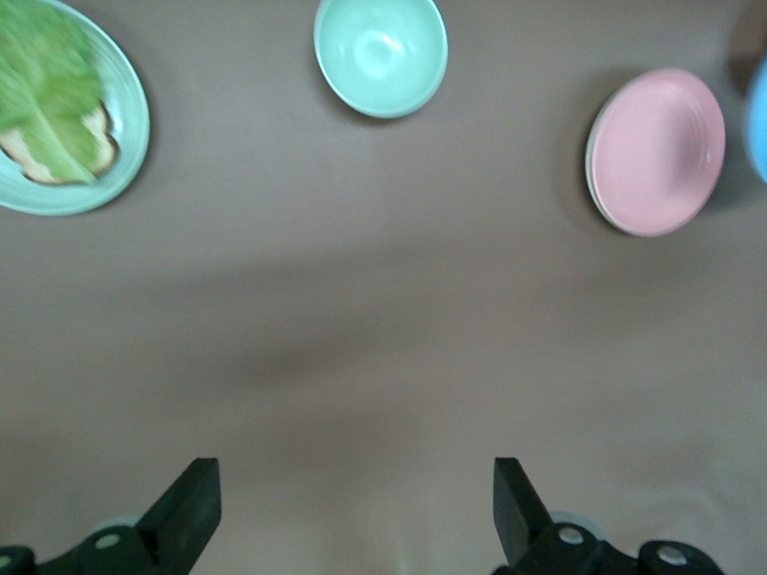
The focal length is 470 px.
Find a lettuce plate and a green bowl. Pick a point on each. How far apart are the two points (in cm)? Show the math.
Lettuce plate: pixel (72, 114), depth: about 44.6 cm
Green bowl: pixel (380, 54), depth: about 50.3 cm
Gap in the image plane: about 31.0 cm
Depth gap = 50.3 - 44.6 = 5.7 cm
Total distance = sqrt(gap in the image plane^2 + depth gap^2) = sqrt(31.0^2 + 5.7^2) = 31.5 cm
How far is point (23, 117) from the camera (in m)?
0.43
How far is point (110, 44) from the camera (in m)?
0.44
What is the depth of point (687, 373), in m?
0.71
